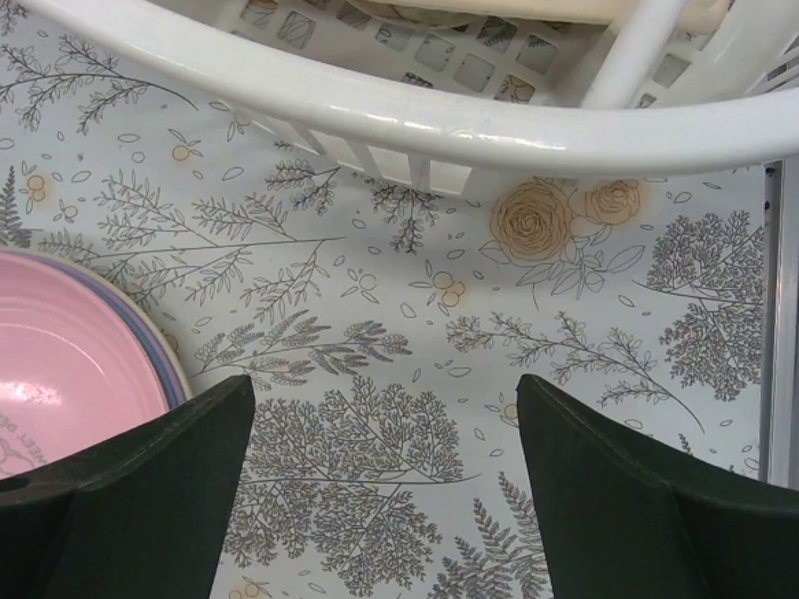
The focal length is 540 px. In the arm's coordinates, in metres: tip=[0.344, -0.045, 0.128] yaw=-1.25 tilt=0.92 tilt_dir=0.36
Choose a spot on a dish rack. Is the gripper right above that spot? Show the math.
Dish rack: pixel (489, 103)
Going straight down, the gripper lands at: (398, 367)
Gap right in the image ≈ 0.024 m
Gap up in the image ≈ 0.059 m
Image right, in the arm's axes = (cos(yaw), sin(yaw)) = (cos(-1.25), sin(-1.25)) = (0.315, -0.949)
Image up, in the arm's axes = (-sin(yaw), cos(yaw)) = (0.949, 0.315)
Move = gap right * image right + gap up * image up = 0.024 * (0.315, -0.949) + 0.059 * (0.949, 0.315) = (0.064, -0.004) m
Goal = tip + move = (0.344, -0.045) + (0.064, -0.004) = (0.408, -0.049) m
Length of the move = sqrt(0.064^2 + (-0.004)^2) = 0.064 m
Lined up (within 0.02 m)? 0.064 >= 0.02, so no
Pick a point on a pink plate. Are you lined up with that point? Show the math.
Pink plate: pixel (51, 377)
Going straight down, the gripper lands at: (398, 367)
Gap right in the image ≈ -0.158 m
Gap up in the image ≈ -0.004 m
Image right, in the arm's axes = (cos(yaw), sin(yaw)) = (cos(-1.25), sin(-1.25)) = (0.315, -0.949)
Image up, in the arm's axes = (-sin(yaw), cos(yaw)) = (0.949, 0.315)
Move = gap right * image right + gap up * image up = -0.158 * (0.315, -0.949) + (-0.004) * (0.949, 0.315) = (-0.054, 0.149) m
Goal = tip + move = (0.344, -0.045) + (-0.054, 0.149) = (0.290, 0.104) m
Length of the move = sqrt((-0.054)^2 + 0.149^2) = 0.158 m
Lined up (within 0.02 m)? 0.158 >= 0.02, so no
